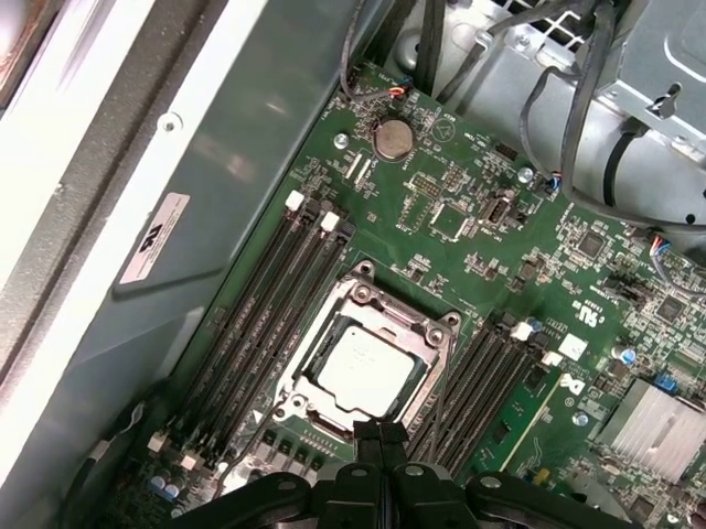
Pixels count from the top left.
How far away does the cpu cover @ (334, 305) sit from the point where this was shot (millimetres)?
240mm or so.
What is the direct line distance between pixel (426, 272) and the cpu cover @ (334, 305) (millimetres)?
Just about 54mm.
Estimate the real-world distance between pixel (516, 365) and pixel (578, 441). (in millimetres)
Straight line: 61mm.
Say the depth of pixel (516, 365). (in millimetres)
The depth is 241mm.
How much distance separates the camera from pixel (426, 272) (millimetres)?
About 242mm from the camera.
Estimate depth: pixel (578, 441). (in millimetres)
Pixel (578, 441) sits about 250mm away.
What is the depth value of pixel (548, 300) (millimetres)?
Looks like 243mm.
